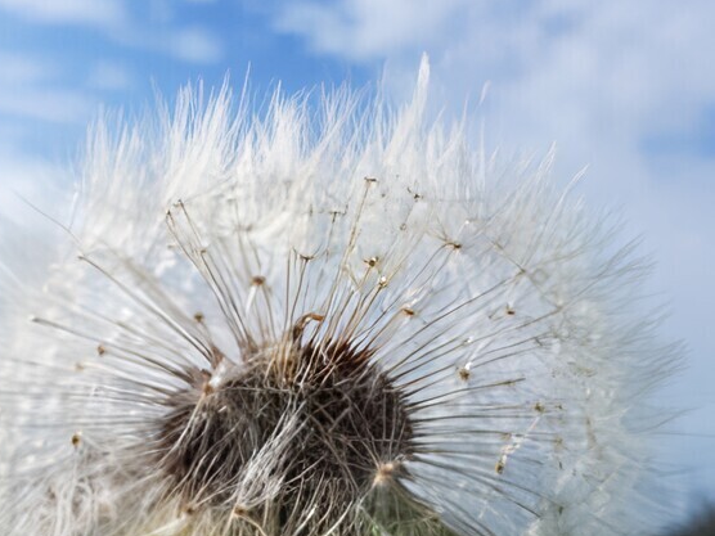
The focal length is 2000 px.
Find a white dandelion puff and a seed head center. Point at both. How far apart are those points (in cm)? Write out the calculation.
White dandelion puff: pixel (291, 420), depth: about 12.6 cm
Seed head center: pixel (287, 432), depth: about 12.6 cm
Offset across the image: about 0.1 cm
Depth offset = 12.6 - 12.6 = 0.0 cm
Distance = sqrt(offset across the image^2 + depth offset^2) = sqrt(0.1^2 + 0.0^2) = 0.1 cm
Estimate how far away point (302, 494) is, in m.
0.126
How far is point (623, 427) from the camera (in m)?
0.131
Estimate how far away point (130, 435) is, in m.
0.130
